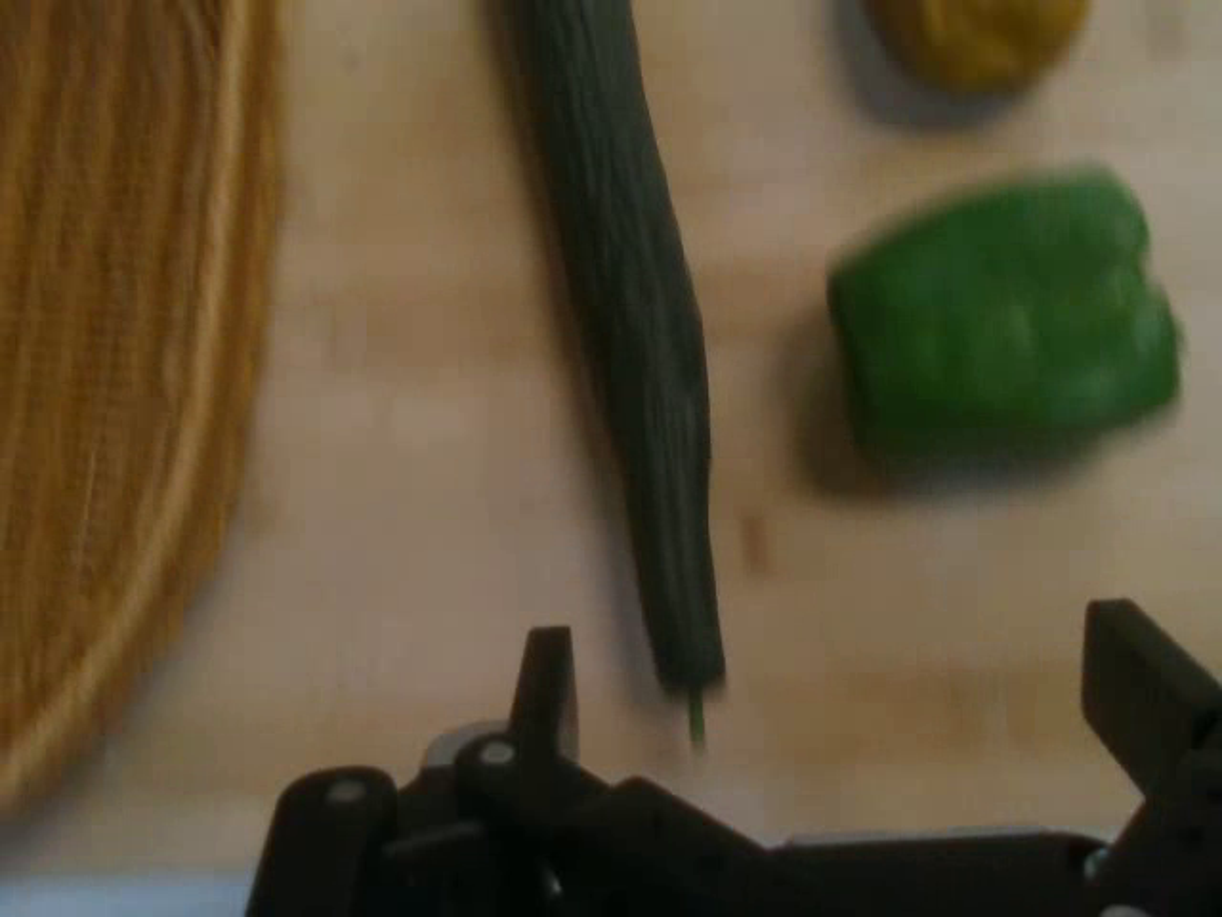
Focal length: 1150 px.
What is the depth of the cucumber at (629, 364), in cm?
34.5
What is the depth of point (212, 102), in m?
0.36
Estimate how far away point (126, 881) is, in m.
0.33
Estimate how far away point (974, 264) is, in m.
0.29
